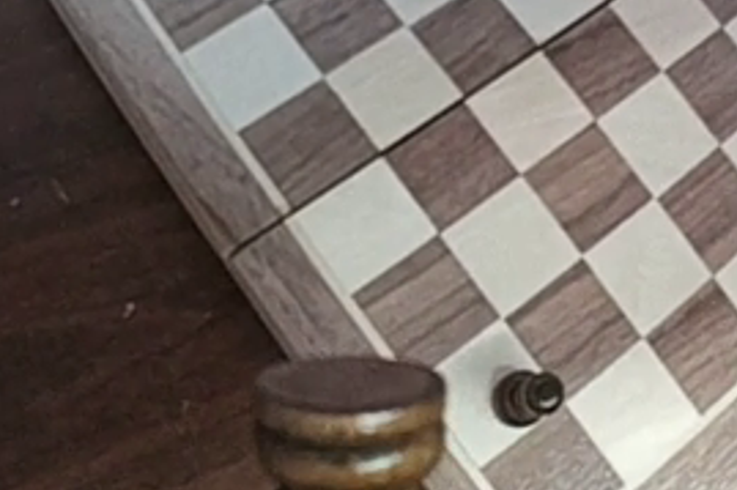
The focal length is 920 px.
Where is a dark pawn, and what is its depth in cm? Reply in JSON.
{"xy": [524, 395], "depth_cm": 23.2}
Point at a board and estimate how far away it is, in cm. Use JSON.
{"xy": [469, 1], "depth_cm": 28.5}
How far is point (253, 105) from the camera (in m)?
0.266
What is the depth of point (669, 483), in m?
0.238
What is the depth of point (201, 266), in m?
0.273
